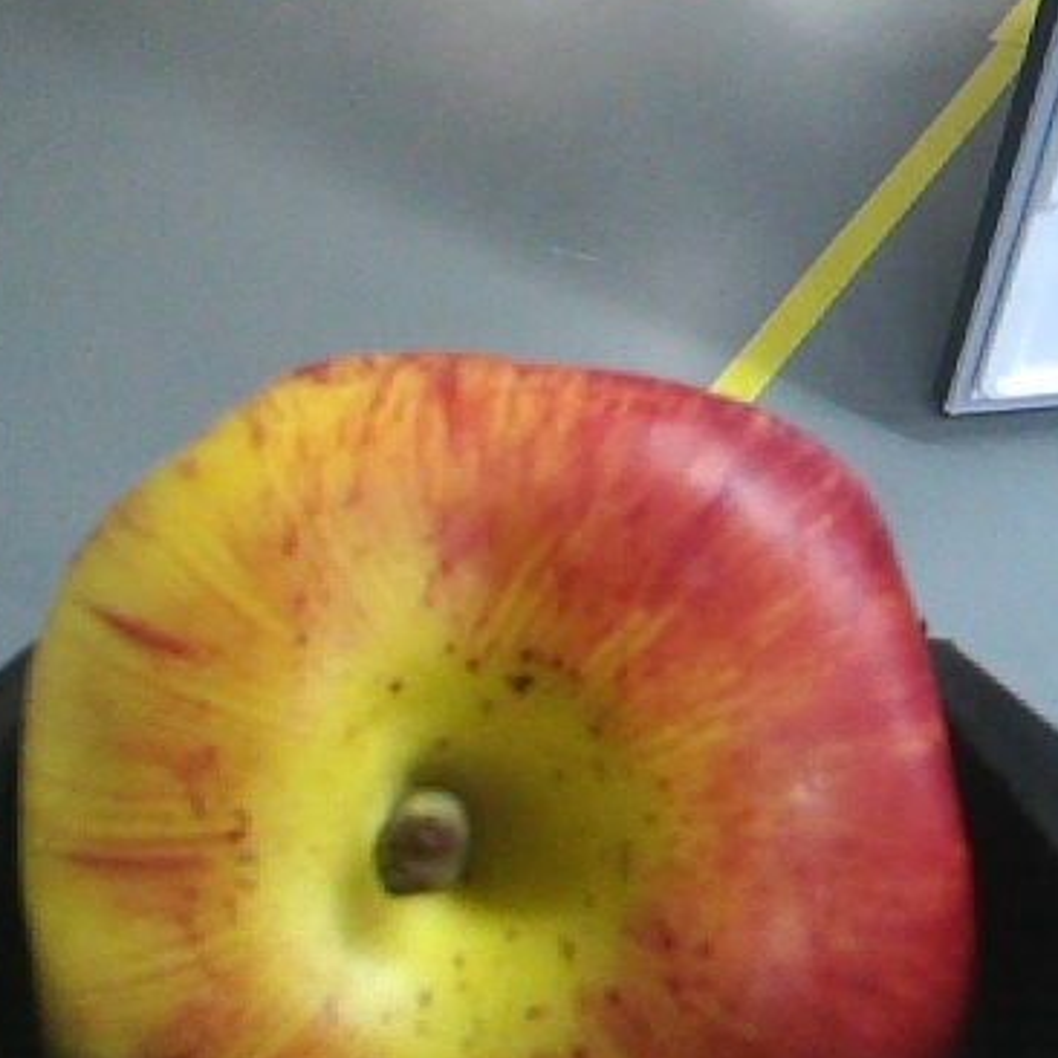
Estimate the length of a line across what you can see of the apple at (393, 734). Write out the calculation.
True span ≈ 6.0 cm
Edge pixels: (24, 734), (946, 734)
Span in pixels = 946 - 24 = 922 px
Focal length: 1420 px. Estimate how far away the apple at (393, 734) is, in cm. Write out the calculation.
Distance from the camera = focal length · true span / span in pixels = 1420 · 6.0 / 922 = 9.2 cm
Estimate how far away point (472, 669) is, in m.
0.10
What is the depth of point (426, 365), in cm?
10.6
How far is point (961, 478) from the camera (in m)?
1.62
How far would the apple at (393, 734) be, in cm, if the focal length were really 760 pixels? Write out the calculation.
Distance from the camera = focal length · true span / span in pixels = 760 · 6.0 / 922 = 4.9 cm
